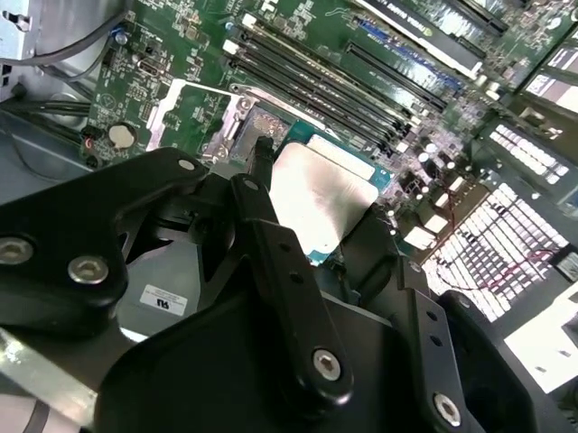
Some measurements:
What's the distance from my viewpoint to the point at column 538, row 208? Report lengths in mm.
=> The depth is 233 mm.
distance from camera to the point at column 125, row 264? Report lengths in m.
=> It's 0.067 m away.
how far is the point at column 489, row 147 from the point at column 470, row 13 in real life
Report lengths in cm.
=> roughly 9.7 cm
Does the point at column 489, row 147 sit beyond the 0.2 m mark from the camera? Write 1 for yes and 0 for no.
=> 1
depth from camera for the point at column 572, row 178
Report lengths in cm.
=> 20.0 cm from the camera.
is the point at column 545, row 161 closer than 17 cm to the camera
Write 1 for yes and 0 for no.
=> 0
